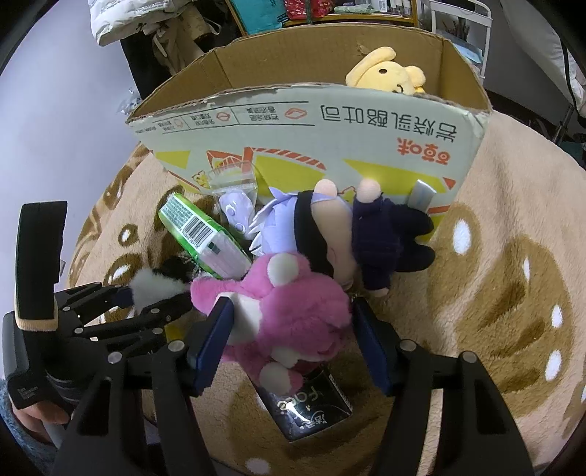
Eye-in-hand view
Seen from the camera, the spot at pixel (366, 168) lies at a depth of 0.106 metres.
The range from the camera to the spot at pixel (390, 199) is 0.119 metres.
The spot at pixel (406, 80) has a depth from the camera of 0.127 metres.
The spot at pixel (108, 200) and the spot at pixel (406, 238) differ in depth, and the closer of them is the spot at pixel (406, 238).
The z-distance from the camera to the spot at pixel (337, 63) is 0.163 metres.
